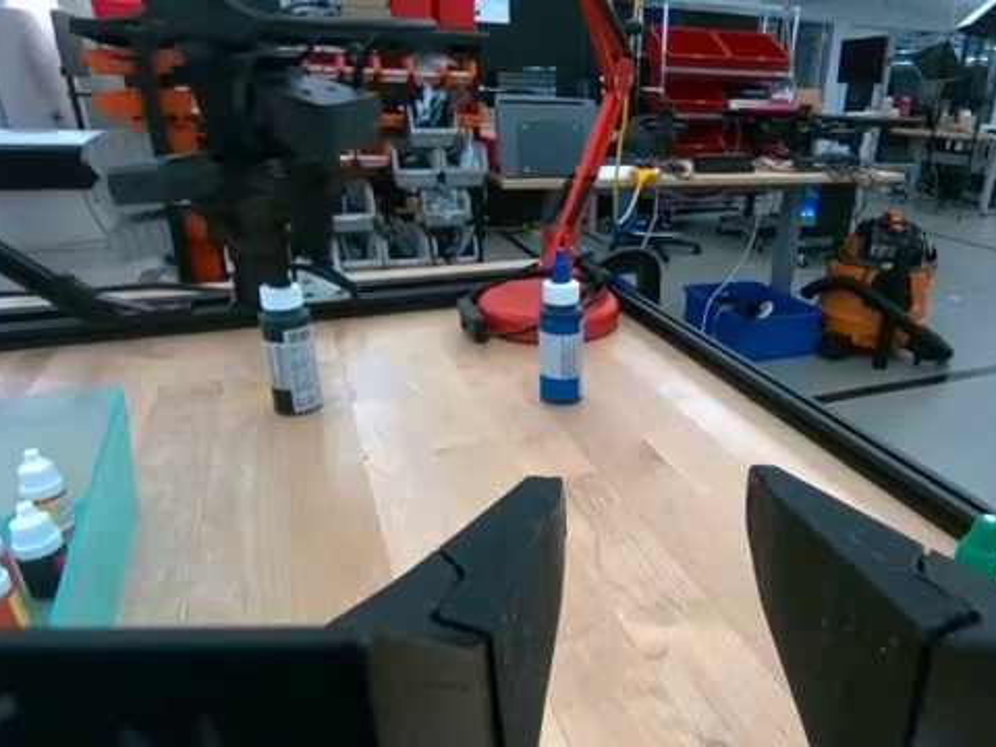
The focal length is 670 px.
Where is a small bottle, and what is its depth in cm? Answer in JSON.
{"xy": [287, 320], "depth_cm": 47.9}
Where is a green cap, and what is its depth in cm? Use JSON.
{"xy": [984, 542], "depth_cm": 19.4}
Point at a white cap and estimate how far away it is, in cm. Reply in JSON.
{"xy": [34, 532], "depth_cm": 30.5}
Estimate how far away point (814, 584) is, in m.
0.080
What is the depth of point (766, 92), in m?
3.681
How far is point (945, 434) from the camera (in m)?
2.407
